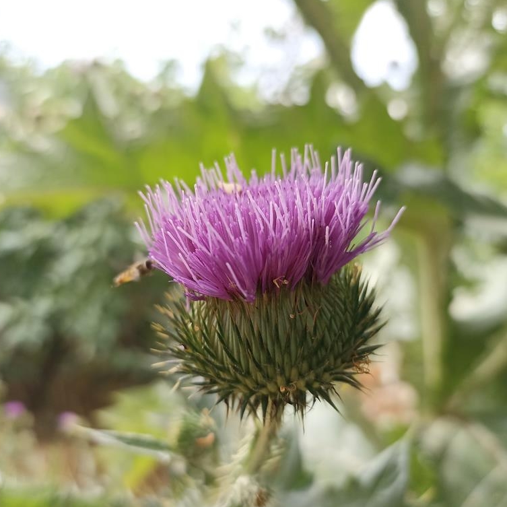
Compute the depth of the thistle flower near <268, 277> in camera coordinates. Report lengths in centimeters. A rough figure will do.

11 centimeters.

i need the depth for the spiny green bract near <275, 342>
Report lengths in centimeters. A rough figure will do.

11 centimeters.

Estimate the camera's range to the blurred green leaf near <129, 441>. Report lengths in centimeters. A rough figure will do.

12 centimeters.

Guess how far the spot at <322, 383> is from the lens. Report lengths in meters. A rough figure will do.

0.11 meters.

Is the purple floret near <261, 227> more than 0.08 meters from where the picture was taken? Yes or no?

Yes.

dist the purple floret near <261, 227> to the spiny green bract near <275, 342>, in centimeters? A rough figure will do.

2 centimeters.

